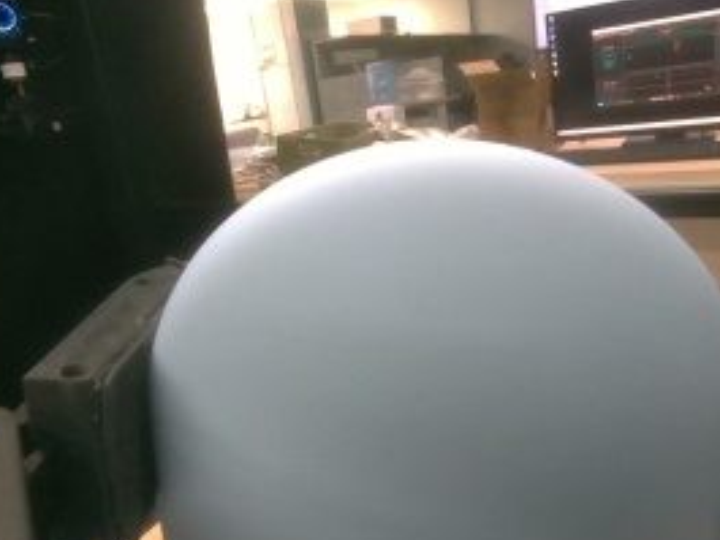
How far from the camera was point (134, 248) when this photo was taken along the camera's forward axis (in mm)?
1351

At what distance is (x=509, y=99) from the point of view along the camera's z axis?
1.647 m

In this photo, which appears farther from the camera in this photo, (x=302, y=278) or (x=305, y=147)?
(x=305, y=147)

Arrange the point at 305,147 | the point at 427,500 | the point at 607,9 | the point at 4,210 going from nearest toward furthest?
1. the point at 427,500
2. the point at 4,210
3. the point at 607,9
4. the point at 305,147

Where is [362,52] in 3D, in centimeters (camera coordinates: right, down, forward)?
(1.9, -149.8, 402.6)

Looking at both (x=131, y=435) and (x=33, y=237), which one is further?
(x=33, y=237)

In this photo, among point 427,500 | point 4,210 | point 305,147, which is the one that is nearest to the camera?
point 427,500

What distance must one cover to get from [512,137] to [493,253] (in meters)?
1.709

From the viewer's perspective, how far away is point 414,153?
0.244 feet

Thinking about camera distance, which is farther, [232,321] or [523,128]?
[523,128]

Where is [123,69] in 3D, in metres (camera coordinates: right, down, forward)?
(-0.507, -0.432, 1.252)

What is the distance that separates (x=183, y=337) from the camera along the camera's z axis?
74mm

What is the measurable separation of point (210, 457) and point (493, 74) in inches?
67.27

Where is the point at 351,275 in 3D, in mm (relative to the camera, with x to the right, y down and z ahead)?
(-1, 1, 68)

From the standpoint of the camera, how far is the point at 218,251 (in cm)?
7.6

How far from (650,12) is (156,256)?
55.24 inches

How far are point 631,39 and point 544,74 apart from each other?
0.239m

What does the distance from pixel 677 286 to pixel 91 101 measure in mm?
1371

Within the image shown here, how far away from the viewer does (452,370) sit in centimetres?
6.5

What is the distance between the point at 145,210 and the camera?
133.6cm

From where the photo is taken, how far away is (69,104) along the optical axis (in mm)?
1238

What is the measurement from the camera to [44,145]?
4.016ft

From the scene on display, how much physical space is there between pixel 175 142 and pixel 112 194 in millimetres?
182
